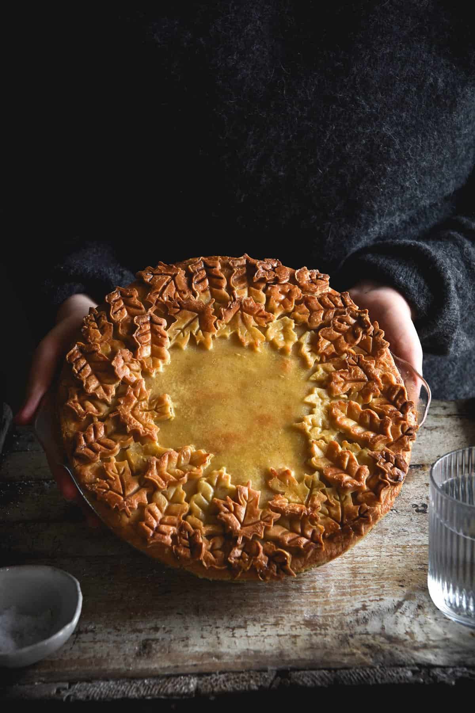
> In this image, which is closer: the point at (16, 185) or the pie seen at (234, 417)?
Comparing the point at (16, 185) with the pie seen at (234, 417), the nearer to the camera is the pie seen at (234, 417).
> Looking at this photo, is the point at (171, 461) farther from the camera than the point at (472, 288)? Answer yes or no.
No.
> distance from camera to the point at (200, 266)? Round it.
The distance from the camera to the point at (200, 266) is 78 centimetres.
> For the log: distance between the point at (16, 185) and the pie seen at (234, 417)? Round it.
Going straight from the point at (16, 185) to the pie seen at (234, 417) covers 34 centimetres.
